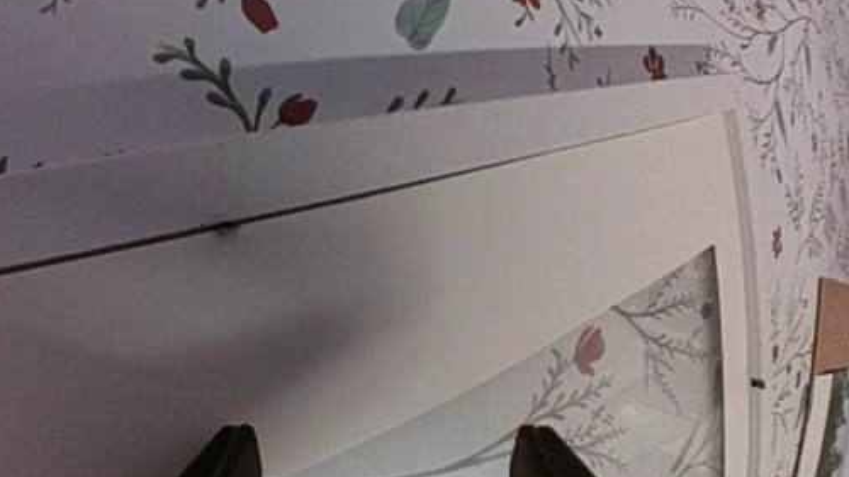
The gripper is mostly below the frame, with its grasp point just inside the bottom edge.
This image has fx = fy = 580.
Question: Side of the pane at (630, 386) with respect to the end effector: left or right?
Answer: Right for the pane at (630, 386).

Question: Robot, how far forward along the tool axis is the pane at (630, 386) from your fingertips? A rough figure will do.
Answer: 6 centimeters more.

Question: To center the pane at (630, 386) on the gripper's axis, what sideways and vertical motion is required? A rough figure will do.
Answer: Move 8 centimeters right and 6 centimeters down.

